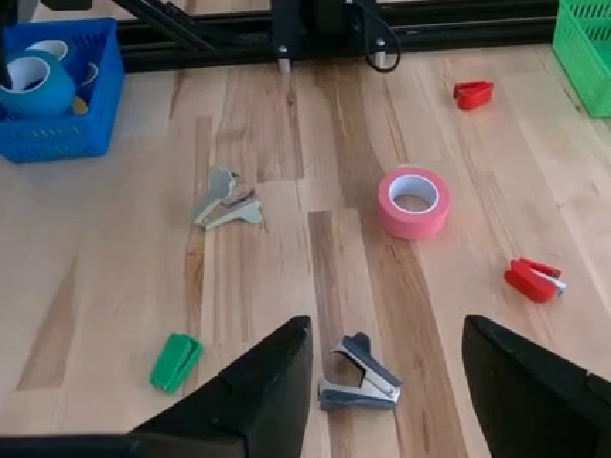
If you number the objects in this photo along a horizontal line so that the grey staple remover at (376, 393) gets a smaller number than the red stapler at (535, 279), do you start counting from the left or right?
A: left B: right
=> A
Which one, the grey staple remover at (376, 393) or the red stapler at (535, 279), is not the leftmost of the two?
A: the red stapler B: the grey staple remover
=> A
